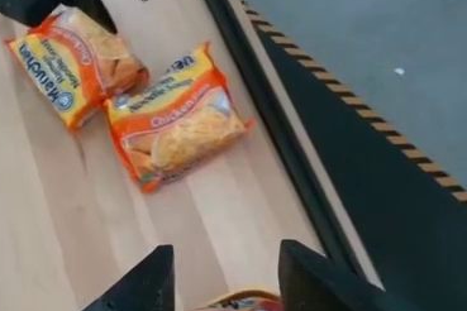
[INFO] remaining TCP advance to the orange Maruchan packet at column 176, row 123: 30 cm
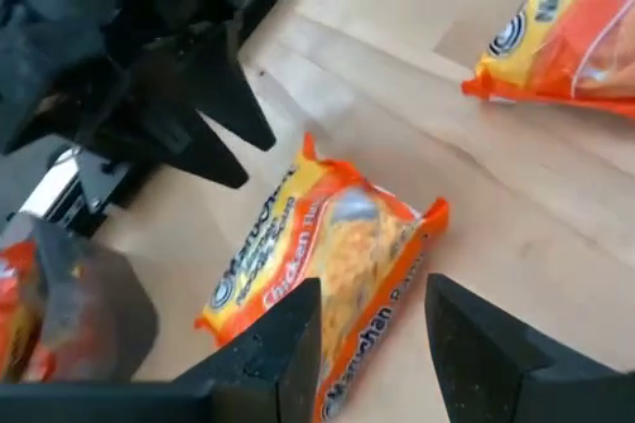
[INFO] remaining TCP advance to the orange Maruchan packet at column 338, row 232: 10 cm
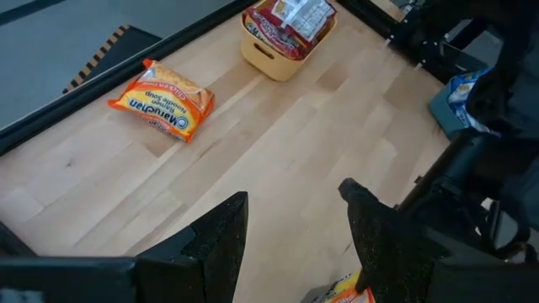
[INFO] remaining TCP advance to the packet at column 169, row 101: 34 cm
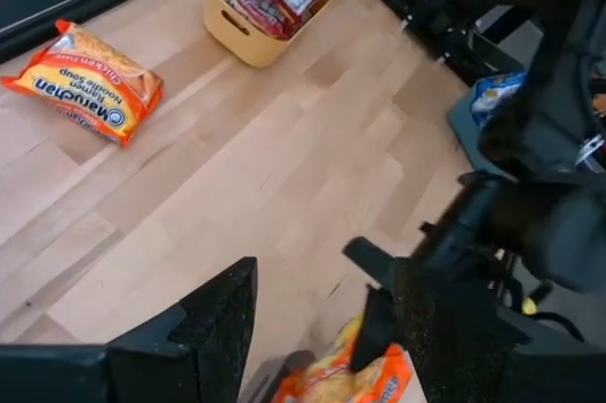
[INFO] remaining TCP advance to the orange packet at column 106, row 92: 33 cm
